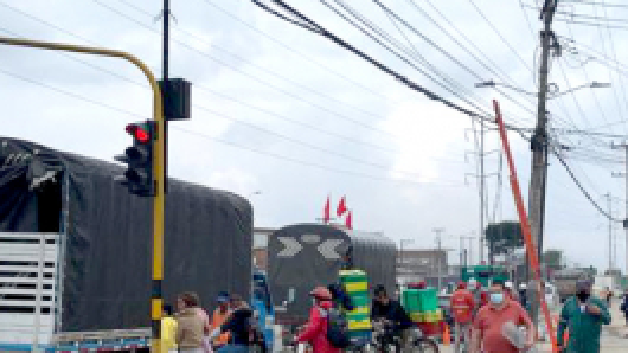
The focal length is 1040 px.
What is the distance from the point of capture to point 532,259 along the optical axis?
72.7 feet

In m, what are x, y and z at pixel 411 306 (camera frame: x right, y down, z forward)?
(2.26, 3.04, 24.20)

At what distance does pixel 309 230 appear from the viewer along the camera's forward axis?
83.5 ft

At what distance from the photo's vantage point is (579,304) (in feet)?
41.4

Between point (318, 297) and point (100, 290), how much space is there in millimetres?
2939

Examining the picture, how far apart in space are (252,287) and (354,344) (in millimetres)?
5757

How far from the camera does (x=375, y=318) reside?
1858 centimetres

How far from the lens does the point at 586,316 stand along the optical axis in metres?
12.4

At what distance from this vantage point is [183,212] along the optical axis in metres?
17.2

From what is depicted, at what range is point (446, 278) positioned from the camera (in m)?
75.3

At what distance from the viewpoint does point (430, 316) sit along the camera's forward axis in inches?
977

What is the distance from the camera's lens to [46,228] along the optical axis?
1469 cm

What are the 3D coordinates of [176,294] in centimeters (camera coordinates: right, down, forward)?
(-216, 190, 1704)

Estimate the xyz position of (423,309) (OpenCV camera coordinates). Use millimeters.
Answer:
(2559, 3126, 24390)
